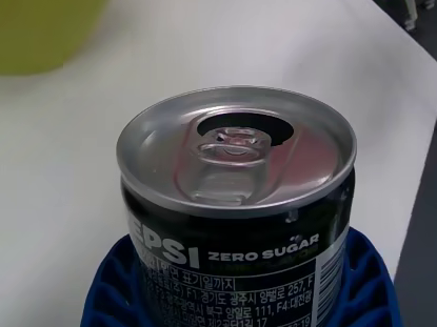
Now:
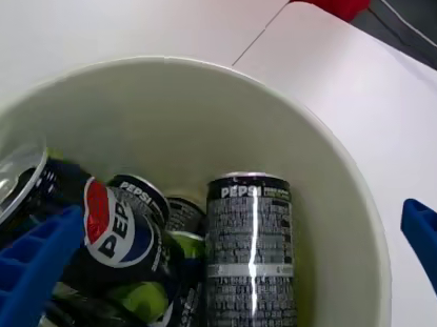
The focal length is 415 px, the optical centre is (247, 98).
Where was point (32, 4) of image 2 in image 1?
out of view
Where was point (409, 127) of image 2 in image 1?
out of view
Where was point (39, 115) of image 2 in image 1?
out of view
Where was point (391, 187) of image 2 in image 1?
[247, 0]
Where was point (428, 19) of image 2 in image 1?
out of view
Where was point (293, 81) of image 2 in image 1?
out of view
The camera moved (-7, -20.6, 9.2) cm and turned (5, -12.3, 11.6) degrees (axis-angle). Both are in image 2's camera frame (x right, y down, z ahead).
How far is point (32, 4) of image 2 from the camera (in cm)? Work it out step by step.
Same point in image 1: out of view, so can't triangulate
Estimated depth ≈ 55.5 cm
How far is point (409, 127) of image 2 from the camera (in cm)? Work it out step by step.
Same point in image 1: out of view, so can't triangulate
Estimated depth ≈ 56.1 cm
